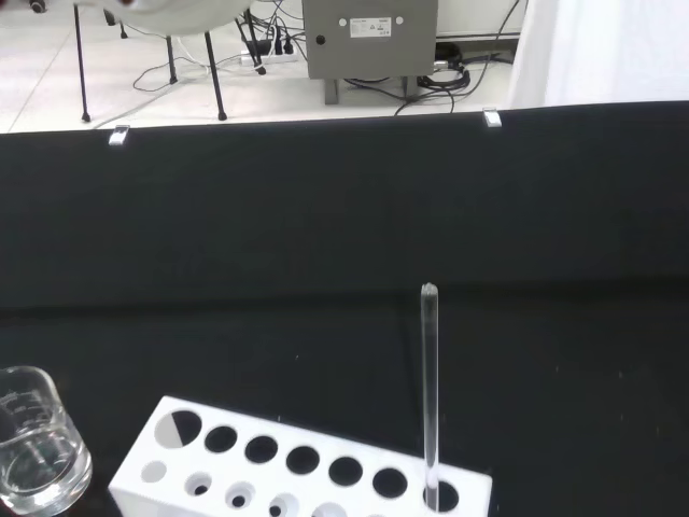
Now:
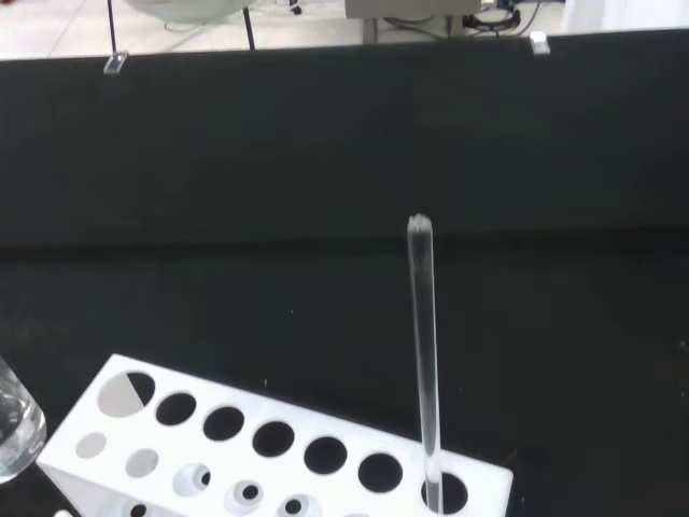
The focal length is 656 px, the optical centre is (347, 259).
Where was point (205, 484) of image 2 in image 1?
[251, 497]
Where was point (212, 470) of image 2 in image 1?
[256, 486]
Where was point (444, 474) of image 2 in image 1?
[440, 482]
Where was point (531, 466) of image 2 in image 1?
[505, 477]
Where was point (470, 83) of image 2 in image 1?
[436, 155]
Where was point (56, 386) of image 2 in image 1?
[98, 428]
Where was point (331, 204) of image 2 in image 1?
[323, 262]
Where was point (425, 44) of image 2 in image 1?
[393, 117]
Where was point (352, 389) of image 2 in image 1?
[353, 421]
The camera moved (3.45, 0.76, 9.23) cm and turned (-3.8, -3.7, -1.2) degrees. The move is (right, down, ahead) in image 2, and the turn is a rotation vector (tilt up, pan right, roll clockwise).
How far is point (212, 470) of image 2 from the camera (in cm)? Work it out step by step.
In image 1: (256, 486)
Lens distortion: small
Corrected for the turn = (256, 486) rotated by (3.8, 3.7, 1.2) degrees = (296, 435)
Shift in x = 296 − 212 = 84 px
Pixels from centre = 296 − 347 = -51 px
Depth = (focal length × move right − pixels from centre × move ahead) / shift = (656 × 3.45 − (-51) × 9.23) / 84 = (2263.2 − (-470.73)) / 84 = 2733.93 / 84 = 32.5 cm
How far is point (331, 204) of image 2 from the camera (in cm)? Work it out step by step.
In image 1: (323, 262)
Lens distortion: small
Corrected for the turn = (323, 262) rotated by (3.8, 3.7, 1.2) degrees = (366, 218)
Shift in x = 366 − 331 = 35 px
Pixels from centre = 366 − 347 = 19 px
Depth = (focal length × move right − pixels from centre × move ahead) / shift = (656 × 3.45 − 19 × 9.23) / 35 = (2263.2 − 175.37) / 35 = 2087.83 / 35 = 59.7 cm
